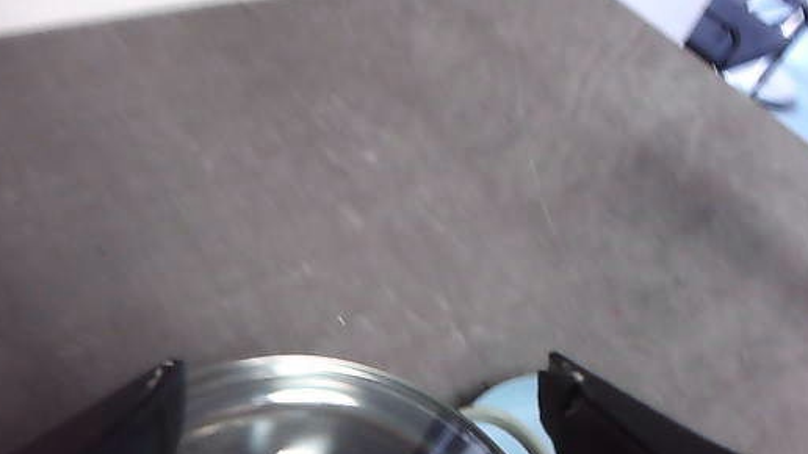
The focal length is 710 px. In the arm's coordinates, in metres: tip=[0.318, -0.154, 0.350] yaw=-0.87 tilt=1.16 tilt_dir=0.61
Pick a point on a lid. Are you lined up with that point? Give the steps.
Lid: at (287, 434)
Going straight down, the gripper lands: below the image
Error right in the image ≈ 0.004 m
Error up in the image ≈ 0.112 m
Image right, in the arm's axes = (cos(yaw), sin(yaw)) = (cos(-0.87), sin(-0.87)) = (0.645, -0.764)
Image up, in the arm's axes = (-sin(yaw), cos(yaw)) = (0.764, 0.645)
Move = error right * image right + error up * image up = 0.004 * (0.645, -0.764) + 0.112 * (0.764, 0.645) = (0.088, 0.069) m
New position = tip + move = (0.318, -0.154) + (0.088, 0.069) = (0.406, -0.085) m
Distance to move = sqrt(0.088^2 + 0.069^2) = 0.112 m
Lined up (within 0.02 m)? 0.112 >= 0.02, so no
